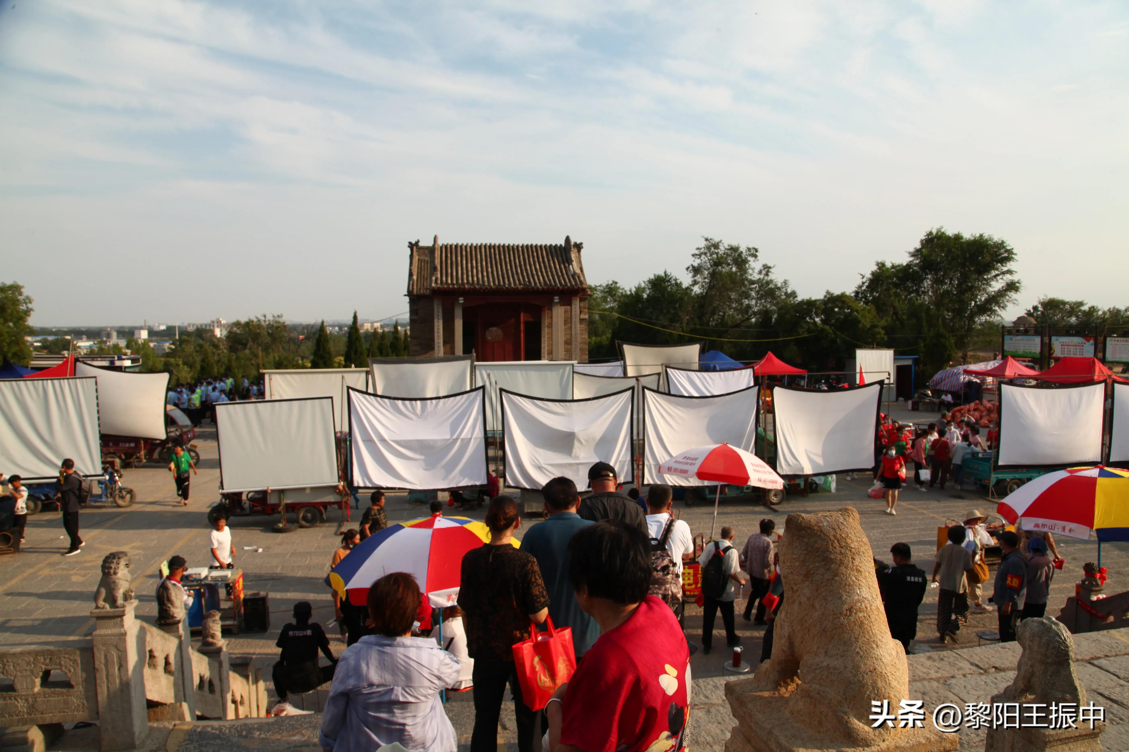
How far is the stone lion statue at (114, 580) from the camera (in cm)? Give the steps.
Edge pixels: (114, 551), (114, 608)
Physical size: about 37.0 cm
Size in the image = 608 - 551 = 57 px
Focal length: about 670 px
Distance from the camera = focal length * physical size / size in the image = 670 * 37.0 / 57 = 434.9 cm
